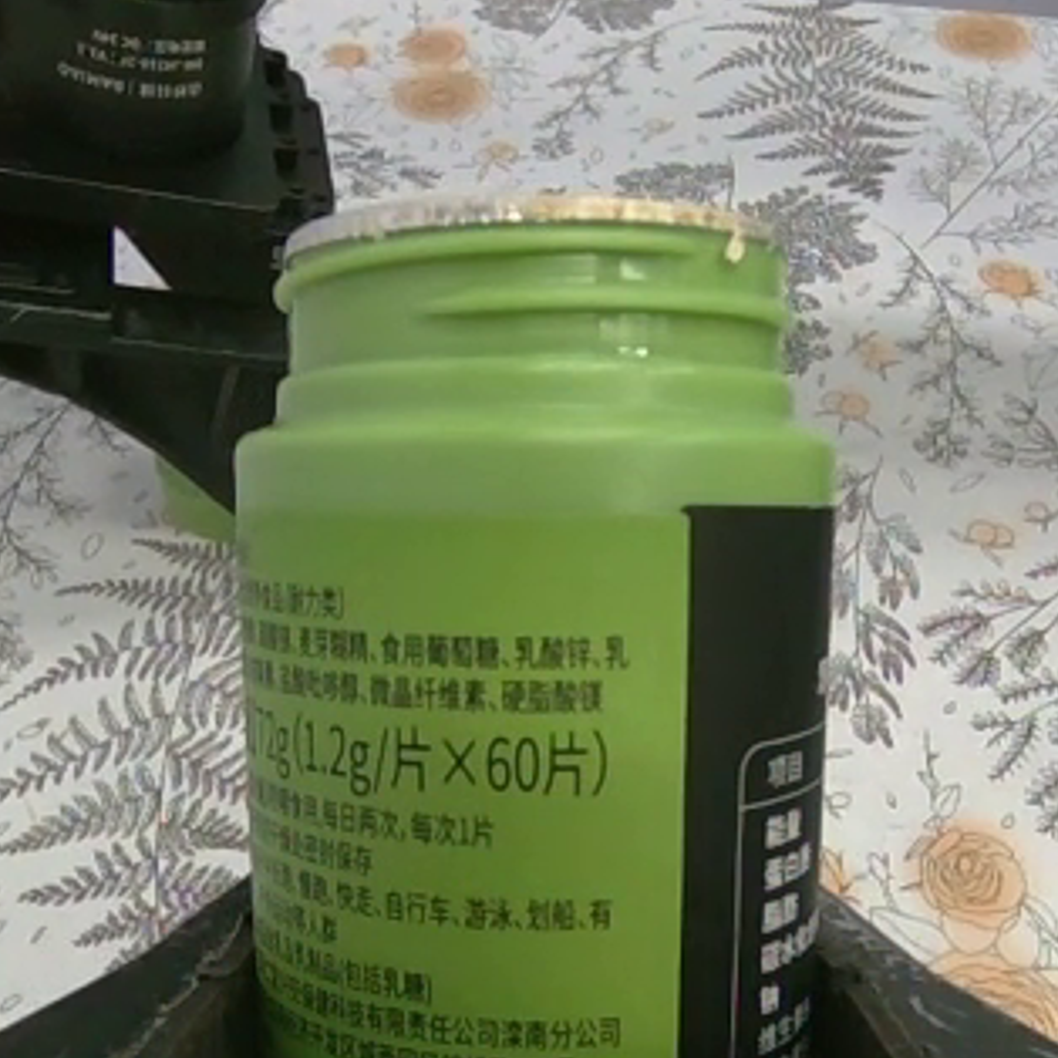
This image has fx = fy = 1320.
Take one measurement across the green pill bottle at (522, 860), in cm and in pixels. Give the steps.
Real span ≈ 4.4 cm
Opposite edges: (254, 860), (817, 860)
Apparent span = 817 − 254 = 563 px
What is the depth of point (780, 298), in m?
0.101
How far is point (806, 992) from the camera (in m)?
0.107
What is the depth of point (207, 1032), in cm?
10.0
